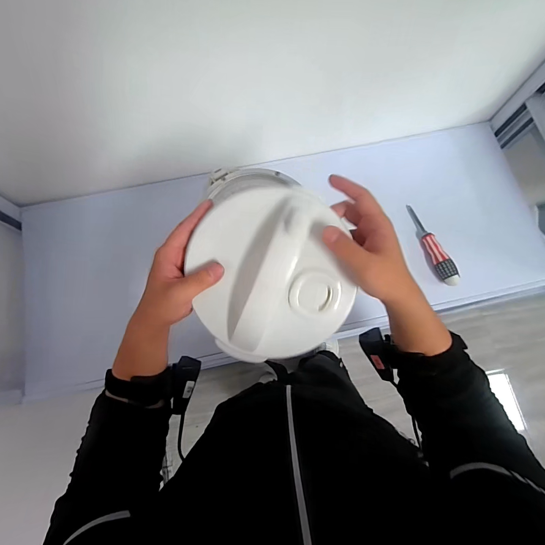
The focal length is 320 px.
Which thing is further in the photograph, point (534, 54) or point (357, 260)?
point (534, 54)

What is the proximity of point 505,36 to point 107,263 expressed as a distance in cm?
97.7

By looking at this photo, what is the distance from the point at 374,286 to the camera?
346 millimetres

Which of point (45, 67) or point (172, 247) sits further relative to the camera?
point (45, 67)

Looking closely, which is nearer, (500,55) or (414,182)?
(500,55)

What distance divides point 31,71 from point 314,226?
66.0cm

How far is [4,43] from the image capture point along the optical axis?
0.55 meters

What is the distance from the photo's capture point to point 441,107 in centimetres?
73.1

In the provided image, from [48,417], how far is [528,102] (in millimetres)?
1225

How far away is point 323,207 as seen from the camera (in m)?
0.37

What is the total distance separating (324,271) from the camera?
0.37 m

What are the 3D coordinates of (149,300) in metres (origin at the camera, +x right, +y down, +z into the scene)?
(-0.146, 0.033, 0.376)

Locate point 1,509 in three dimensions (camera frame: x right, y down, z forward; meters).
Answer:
(-0.359, 0.314, 0.419)

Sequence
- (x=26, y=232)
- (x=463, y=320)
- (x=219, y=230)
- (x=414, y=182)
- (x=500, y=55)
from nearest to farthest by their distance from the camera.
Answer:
(x=219, y=230) → (x=500, y=55) → (x=26, y=232) → (x=414, y=182) → (x=463, y=320)

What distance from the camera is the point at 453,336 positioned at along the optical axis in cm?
37.8

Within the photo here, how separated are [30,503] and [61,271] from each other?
458 mm

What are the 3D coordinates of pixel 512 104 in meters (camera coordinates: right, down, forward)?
(0.544, -0.381, 0.718)

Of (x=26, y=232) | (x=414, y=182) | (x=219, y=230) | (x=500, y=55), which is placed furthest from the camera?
(x=414, y=182)

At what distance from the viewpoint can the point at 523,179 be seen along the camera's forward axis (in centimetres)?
129.2

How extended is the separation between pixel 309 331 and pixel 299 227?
0.430 feet

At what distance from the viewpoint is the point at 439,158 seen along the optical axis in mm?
765

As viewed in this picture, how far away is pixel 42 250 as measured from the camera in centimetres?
71.2

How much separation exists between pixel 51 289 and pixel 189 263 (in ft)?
1.74
